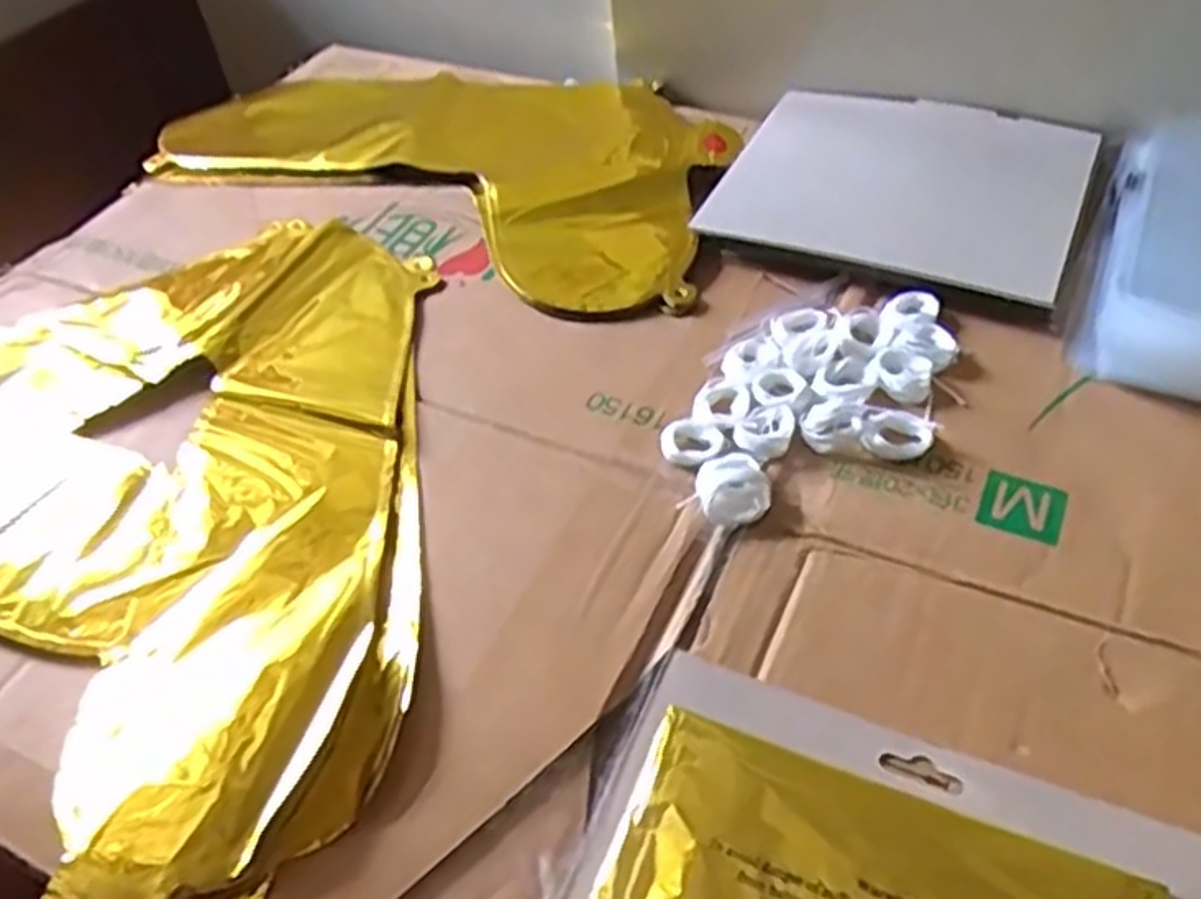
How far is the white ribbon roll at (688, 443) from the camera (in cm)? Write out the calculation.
Edge pixels: (659, 441), (726, 441)
Real size: about 3.1 cm
Apparent size = 726 - 659 = 67 px
Focal length: about 990 px
Depth = focal length * real size / apparent size = 990 * 3.1 / 67 = 45.8 cm
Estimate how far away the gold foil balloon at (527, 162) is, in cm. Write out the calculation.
Edge pixels: (157, 135), (696, 299)
Real size: about 36.8 cm
Apparent size = sqrt((696 - 157)^2 + (299 - 135)^2) = 563 px
Depth = focal length * real size / apparent size = 990 * 36.8 / 563 = 64.7 cm
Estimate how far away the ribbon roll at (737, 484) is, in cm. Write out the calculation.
Edge pixels: (695, 489), (771, 489)
Real size: about 3.3 cm
Apparent size = 771 - 695 = 76 px
Depth = focal length * real size / apparent size = 990 * 3.3 / 76 = 43.0 cm
